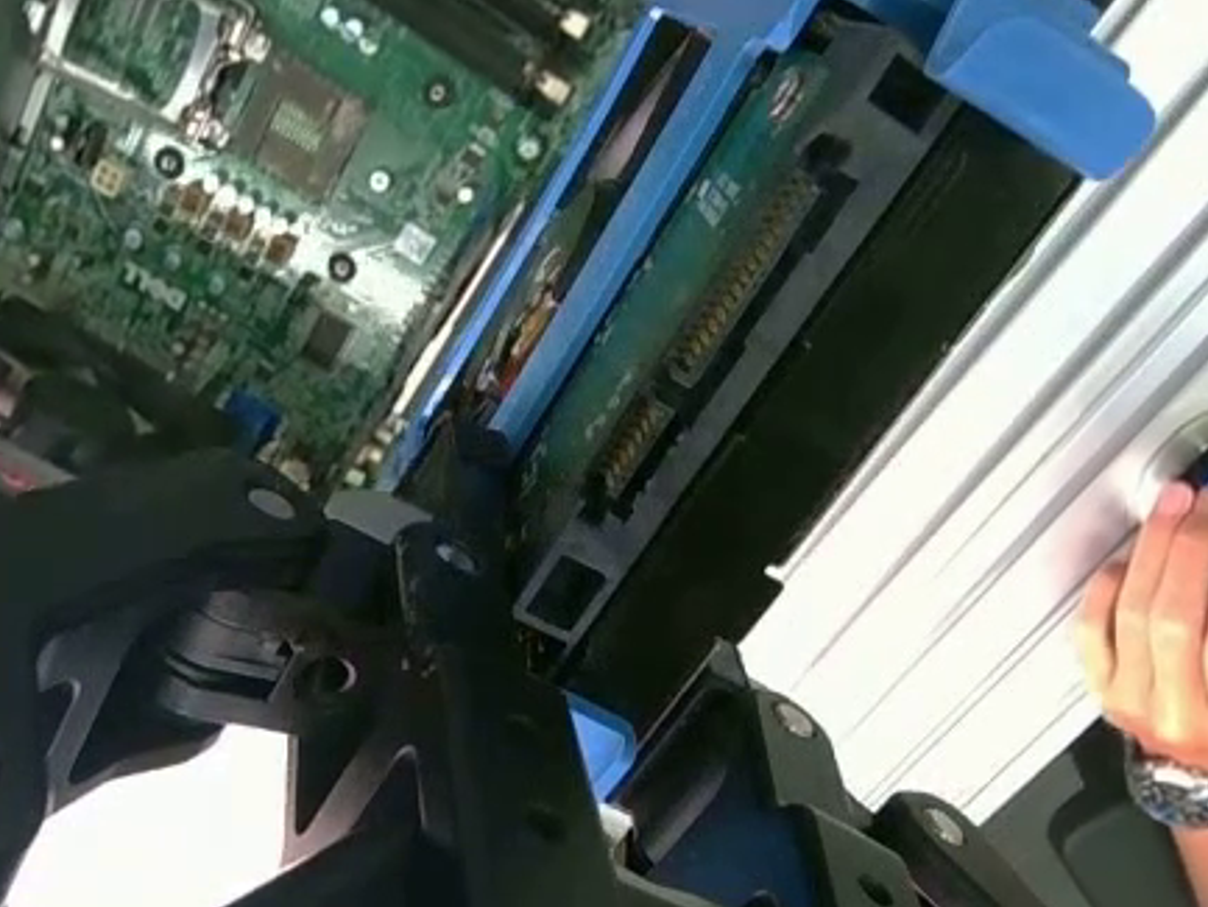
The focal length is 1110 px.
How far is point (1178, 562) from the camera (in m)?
0.440
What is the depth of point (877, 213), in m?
0.107
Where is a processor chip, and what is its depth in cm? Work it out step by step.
Position in the image: (297, 129)
Opposite edges: (250, 99), (348, 157)
Size in pixels = sqrt((348 - 250)**2 + (157 - 99)**2) = 114 px
Actual size ~ 4.1 cm
Depth = focal length * actual size / size in pixels = 1110 * 4.1 / 114 = 39.9 cm
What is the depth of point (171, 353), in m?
0.454
